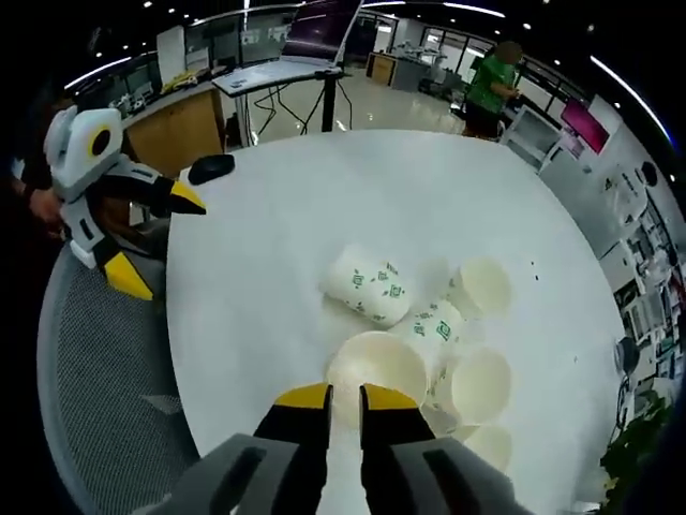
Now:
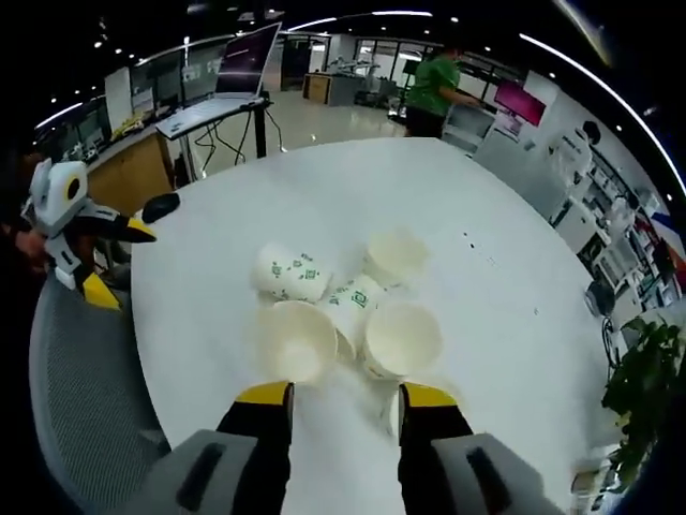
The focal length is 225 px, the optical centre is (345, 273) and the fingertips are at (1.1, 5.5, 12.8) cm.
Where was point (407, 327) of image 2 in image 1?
[487, 374]
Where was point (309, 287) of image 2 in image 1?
[391, 306]
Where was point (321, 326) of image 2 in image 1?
[415, 369]
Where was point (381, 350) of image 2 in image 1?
[461, 397]
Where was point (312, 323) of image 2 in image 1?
[408, 365]
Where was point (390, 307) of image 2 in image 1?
[477, 351]
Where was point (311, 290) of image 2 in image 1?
[393, 310]
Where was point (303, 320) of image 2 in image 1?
[401, 360]
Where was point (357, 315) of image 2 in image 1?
[439, 349]
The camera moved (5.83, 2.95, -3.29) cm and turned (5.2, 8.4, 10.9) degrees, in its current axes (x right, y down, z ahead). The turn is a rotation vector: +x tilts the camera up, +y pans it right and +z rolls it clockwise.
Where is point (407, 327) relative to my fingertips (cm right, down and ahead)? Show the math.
Same point in image 1: (487, 374)
Lens distortion: too large to triangulate
Depth by eye ≈ 19.3 cm
Right of the camera ≈ 5.7 cm
Down from the camera ≈ 4.9 cm
From the fingertips = (right, down, depth) - fingertips = (5.7, 4.9, 19.3) - (1.1, 5.5, 12.8) = (4.6, -0.6, 6.5) cm
Between the fingers? no
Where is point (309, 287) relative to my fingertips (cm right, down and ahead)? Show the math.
Same point in image 1: (391, 306)
Lens distortion: small
Corrected for the turn = (391, 306) rotated by (-5.2, -8.4, -10.9) degrees = (365, 320)
Shift in x = 365 - 309 = 56 px
Pixels from centre = 365 - 345 = 20 px
Depth = (focal length · move right - pixels from centre · move ahead) / shift = (225 · 5.83 - 20 · (-3.29)) / 56 = (1311.75 - (-65.8)) / 56 = 1377.55 / 56 = 24.6 cm
Right of the camera = (x - centre x) · depth / focal length = (309 - 345) · 24.6 / 225 = -3.9 cm
Down from the camera = (y - centre y) · depth / focal length = (287 - 273) · 24.6 / 225 = 1.5 cm
From the fingertips = (right, down, depth) - fingertips = (-3.9, 1.5, 24.6) - (1.1, 5.5, 12.8) = (-5.0, -4.0, 11.8) cm
Between the fingers? no
